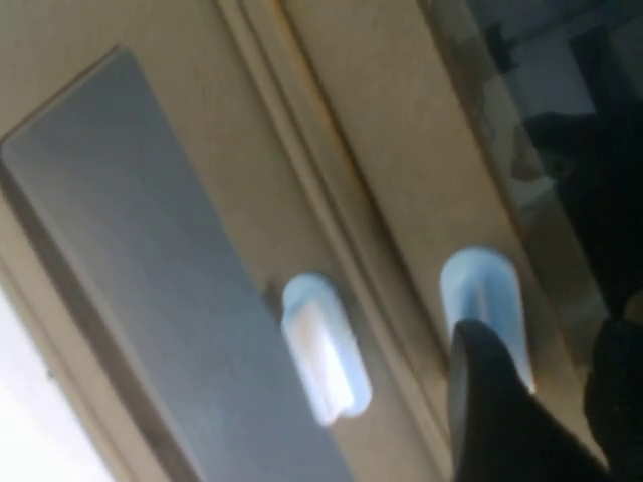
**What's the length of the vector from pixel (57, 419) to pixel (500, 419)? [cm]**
20.2 cm

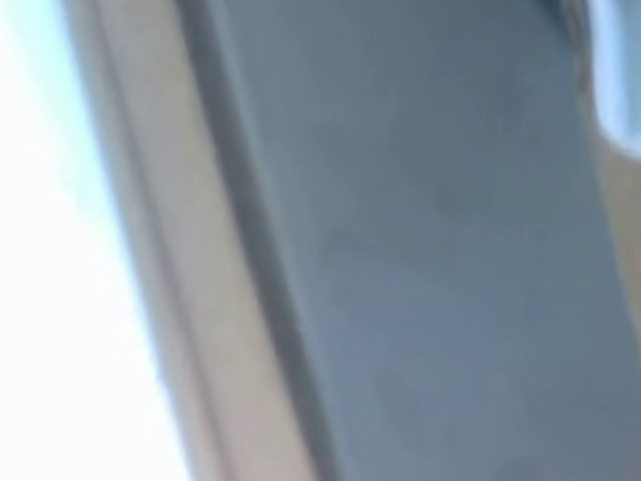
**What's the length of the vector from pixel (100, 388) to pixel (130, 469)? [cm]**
1.9 cm

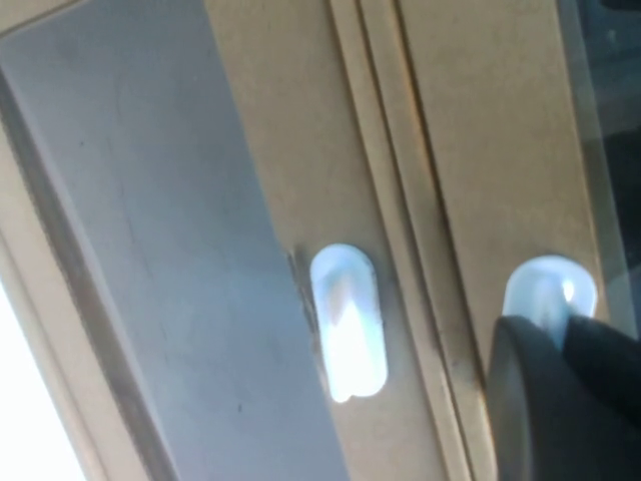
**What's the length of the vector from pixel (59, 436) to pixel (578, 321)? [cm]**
18.1 cm

